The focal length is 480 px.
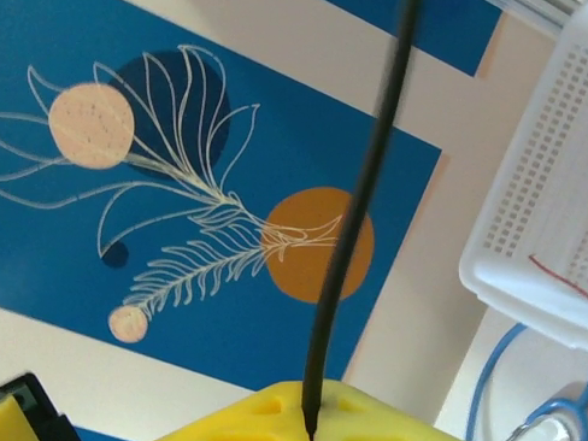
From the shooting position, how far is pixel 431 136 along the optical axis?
2.147 feet

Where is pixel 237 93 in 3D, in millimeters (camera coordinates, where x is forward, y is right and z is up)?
(612, -71, 162)

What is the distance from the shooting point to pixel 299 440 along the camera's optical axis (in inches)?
2.68

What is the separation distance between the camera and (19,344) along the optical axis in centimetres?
60.7

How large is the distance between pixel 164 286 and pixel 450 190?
0.414 m

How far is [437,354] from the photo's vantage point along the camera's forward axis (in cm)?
69.0

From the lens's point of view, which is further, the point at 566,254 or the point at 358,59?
the point at 358,59

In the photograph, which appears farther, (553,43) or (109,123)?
(553,43)

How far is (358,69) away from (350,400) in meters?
0.601

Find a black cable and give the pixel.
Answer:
(362, 201)

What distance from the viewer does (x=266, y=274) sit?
641mm

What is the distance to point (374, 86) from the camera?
2.086ft

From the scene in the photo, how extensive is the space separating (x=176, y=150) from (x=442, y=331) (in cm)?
45.4

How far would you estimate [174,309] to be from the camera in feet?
2.066

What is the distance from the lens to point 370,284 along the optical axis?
66.3cm

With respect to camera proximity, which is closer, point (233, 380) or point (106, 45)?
point (106, 45)

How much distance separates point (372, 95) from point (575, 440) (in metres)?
0.457

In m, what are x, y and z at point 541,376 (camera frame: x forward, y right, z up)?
(0.498, 0.269, -0.169)
